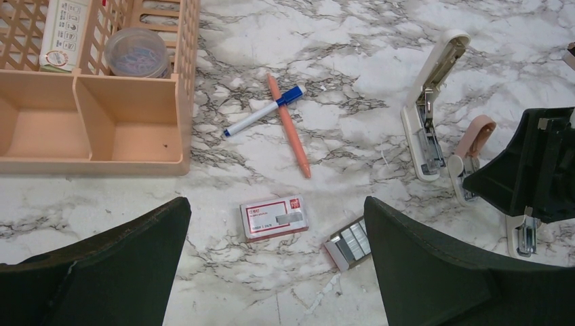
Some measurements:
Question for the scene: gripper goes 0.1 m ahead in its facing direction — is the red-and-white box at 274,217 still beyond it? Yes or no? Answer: No.
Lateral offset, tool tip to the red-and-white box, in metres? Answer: Left 0.009 m.
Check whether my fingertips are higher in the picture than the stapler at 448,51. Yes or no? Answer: No.
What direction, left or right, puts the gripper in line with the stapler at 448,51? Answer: Right.
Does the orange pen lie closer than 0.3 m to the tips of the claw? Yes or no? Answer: Yes.
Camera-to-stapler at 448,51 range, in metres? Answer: 0.311 m.
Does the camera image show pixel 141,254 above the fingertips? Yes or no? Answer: No.
